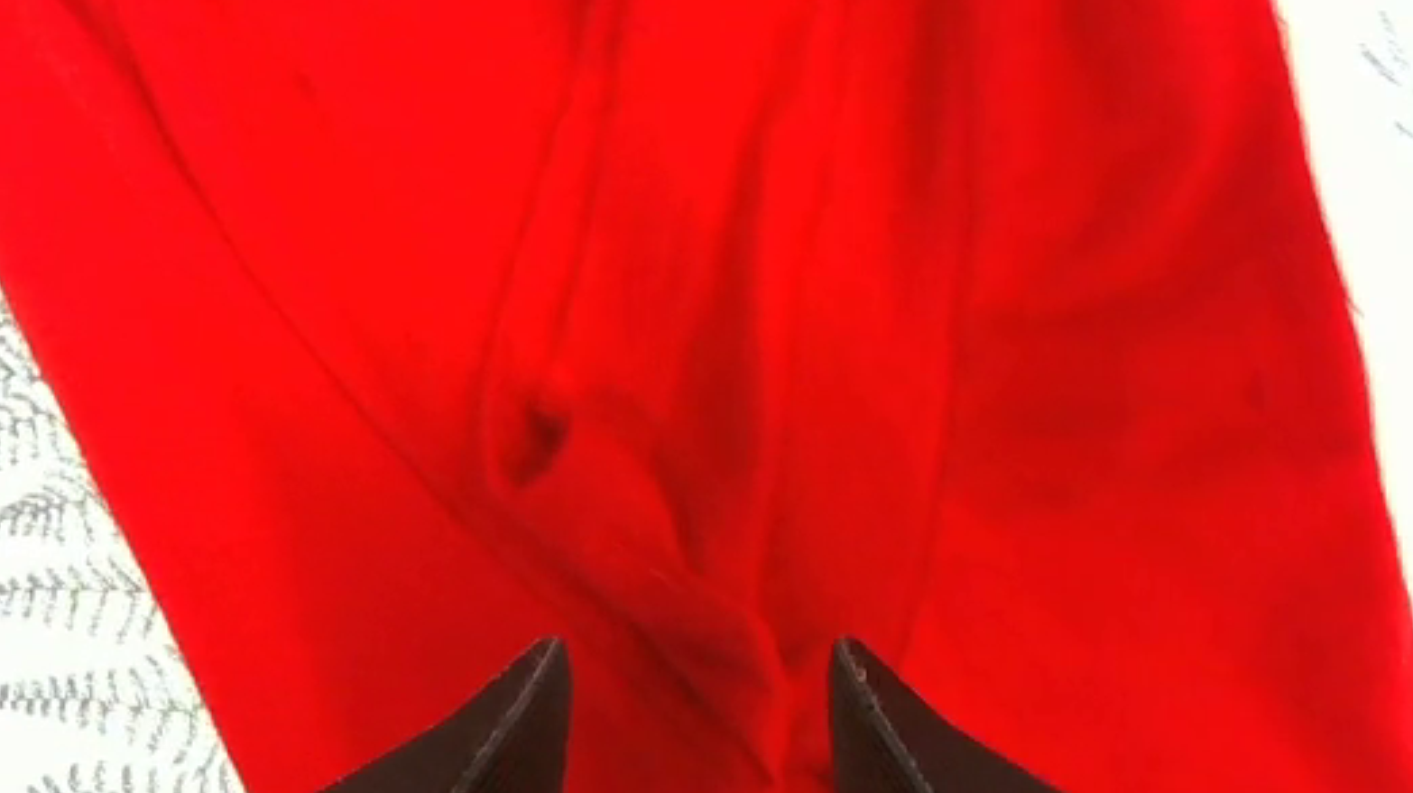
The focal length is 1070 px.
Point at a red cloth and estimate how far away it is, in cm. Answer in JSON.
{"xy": [688, 269], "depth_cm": 19.0}
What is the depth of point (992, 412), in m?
0.193
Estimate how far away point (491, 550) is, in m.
0.195
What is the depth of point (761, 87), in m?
0.189
